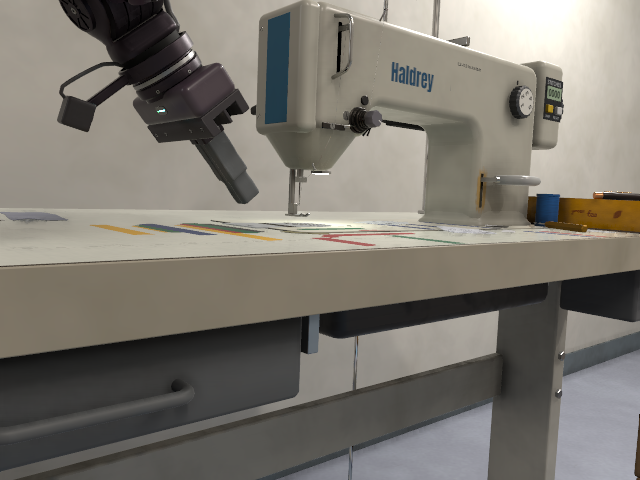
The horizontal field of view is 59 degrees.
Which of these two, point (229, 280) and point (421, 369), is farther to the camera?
point (421, 369)

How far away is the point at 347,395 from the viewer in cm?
84.0

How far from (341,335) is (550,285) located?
0.60 m

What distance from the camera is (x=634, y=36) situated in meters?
2.77

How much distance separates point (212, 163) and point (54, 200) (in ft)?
2.44

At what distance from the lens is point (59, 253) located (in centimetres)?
30.0

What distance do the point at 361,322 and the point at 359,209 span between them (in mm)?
1139

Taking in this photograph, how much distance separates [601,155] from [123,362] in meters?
2.79

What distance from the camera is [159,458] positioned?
2.128ft

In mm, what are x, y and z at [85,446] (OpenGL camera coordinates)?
(-124, -109, -301)

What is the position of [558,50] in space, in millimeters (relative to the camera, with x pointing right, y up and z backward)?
(979, 778, -2336)

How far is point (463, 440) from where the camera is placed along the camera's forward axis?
1.87 metres

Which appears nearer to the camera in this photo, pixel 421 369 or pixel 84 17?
pixel 84 17

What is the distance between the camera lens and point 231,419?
1.47m

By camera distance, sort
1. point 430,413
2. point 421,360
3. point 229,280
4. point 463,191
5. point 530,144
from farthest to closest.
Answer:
point 421,360 → point 430,413 → point 530,144 → point 463,191 → point 229,280

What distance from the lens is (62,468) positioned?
593 mm

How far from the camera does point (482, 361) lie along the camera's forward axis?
1050 millimetres

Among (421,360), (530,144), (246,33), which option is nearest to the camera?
(530,144)

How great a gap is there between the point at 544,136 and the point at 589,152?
1991 mm

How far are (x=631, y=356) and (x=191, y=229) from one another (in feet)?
10.18

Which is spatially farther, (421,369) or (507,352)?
(421,369)

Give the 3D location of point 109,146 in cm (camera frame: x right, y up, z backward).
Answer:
(-44.8, 19.9, -121.1)

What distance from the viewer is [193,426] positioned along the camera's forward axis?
140.4cm
